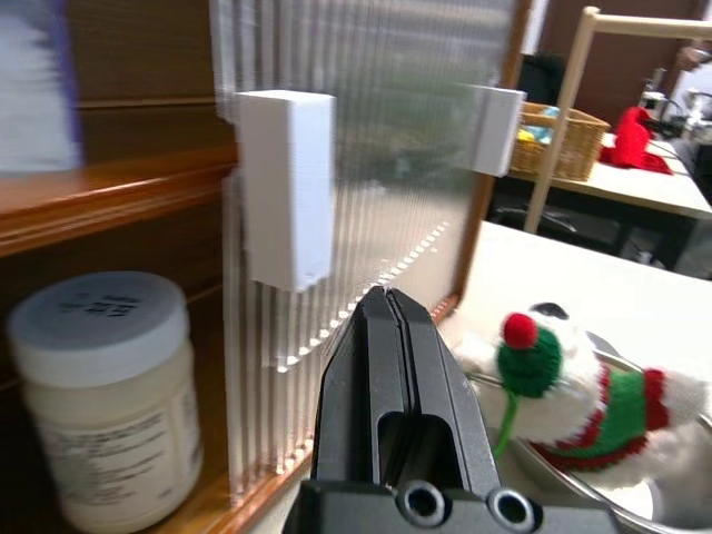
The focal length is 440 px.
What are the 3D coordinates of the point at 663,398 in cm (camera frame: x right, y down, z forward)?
(15.2, 6.3, 21.2)

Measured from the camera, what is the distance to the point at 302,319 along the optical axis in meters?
0.183

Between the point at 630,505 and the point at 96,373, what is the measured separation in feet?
0.916

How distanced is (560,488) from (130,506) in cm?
20.8

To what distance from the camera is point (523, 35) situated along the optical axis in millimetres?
305

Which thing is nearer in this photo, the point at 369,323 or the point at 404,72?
the point at 369,323

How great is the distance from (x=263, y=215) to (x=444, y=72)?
0.515 ft

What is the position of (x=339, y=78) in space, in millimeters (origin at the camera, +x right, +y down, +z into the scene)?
(-5, -68, 156)

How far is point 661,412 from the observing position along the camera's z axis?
21.3 cm

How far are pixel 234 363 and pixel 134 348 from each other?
0.112 feet

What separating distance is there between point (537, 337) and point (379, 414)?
0.480 feet

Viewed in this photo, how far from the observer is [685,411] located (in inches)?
8.23

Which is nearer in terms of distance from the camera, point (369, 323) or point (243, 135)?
point (369, 323)

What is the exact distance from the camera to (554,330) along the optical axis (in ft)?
0.695

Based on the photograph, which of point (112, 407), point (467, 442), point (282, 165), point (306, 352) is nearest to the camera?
point (467, 442)

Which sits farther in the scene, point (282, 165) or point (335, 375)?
point (282, 165)

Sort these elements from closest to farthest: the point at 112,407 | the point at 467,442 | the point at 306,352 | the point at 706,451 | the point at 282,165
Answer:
the point at 467,442 → the point at 282,165 → the point at 112,407 → the point at 306,352 → the point at 706,451

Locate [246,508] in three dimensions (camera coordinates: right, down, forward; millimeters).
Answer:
(-47, 105, 192)

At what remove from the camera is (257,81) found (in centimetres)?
12.6

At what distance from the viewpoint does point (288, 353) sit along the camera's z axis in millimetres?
183

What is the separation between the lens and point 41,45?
11.1 centimetres

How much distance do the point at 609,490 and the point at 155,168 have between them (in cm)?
28.0

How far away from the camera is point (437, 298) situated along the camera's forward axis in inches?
14.12
